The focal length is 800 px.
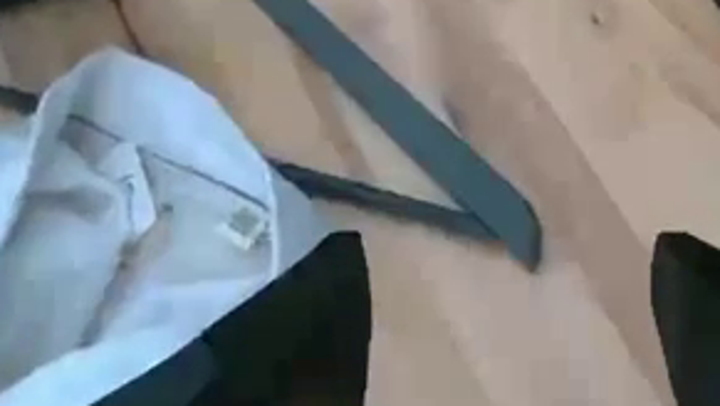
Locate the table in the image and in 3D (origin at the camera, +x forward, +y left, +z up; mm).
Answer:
(488, 8), at (386, -64, 96)

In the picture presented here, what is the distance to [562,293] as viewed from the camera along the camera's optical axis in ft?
1.093

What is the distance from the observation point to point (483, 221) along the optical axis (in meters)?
0.349

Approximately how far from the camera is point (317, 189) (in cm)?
37.4

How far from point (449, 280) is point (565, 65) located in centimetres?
11.5

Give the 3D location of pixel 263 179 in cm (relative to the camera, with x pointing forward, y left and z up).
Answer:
(36.1, 4.2, 1.1)

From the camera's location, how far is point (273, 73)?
1.323ft

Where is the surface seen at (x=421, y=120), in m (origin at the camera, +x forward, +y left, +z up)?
(0.374, -0.030, 0.039)

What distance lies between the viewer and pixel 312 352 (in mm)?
73

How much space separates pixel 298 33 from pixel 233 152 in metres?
0.077

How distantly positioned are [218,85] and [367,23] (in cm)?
8.1

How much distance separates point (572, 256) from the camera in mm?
337

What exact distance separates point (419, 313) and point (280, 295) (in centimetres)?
26.7

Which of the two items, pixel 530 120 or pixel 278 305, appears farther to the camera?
pixel 530 120

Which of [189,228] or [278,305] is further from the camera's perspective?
[189,228]

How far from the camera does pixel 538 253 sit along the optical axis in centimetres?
34.1

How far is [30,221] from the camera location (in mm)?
367

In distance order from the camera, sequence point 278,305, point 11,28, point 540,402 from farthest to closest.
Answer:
point 11,28 → point 540,402 → point 278,305
